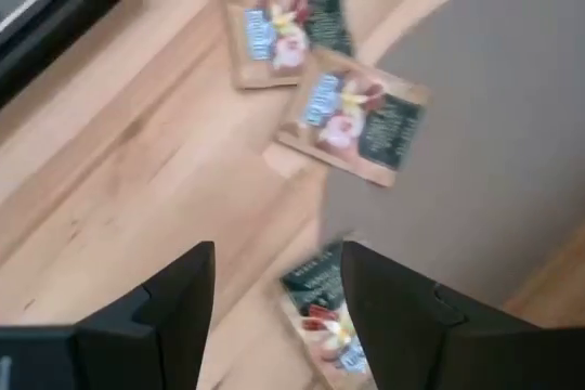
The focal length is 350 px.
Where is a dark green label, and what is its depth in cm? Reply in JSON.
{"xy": [392, 120], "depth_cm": 21.1}
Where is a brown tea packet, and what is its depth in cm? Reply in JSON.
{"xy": [354, 112], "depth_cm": 21.0}
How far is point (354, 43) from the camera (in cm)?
22.3
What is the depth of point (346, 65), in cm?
21.3
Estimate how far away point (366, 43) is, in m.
0.223
